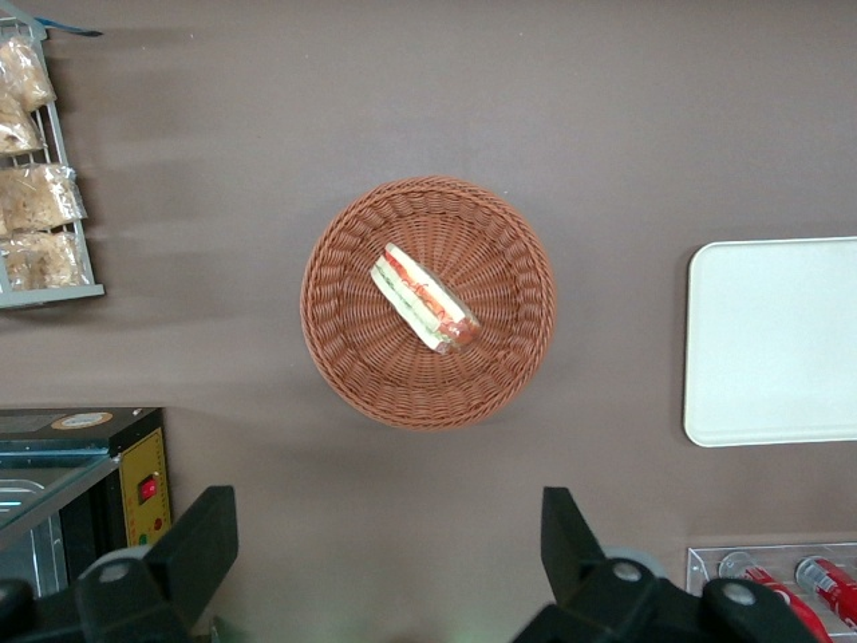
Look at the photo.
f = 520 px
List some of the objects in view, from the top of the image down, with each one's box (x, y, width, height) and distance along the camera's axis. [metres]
bagged bread: [0, 163, 86, 69]; 0.544 m
round wicker basket: [300, 175, 256, 255]; 0.598 m
bagged bread: [16, 232, 71, 56]; 0.559 m
white tray: [684, 237, 173, 209]; 0.635 m
wrapped sandwich: [371, 244, 110, 110]; 0.548 m
black toaster oven: [0, 407, 171, 189]; 0.487 m
red soda can: [719, 552, 114, 91]; 0.693 m

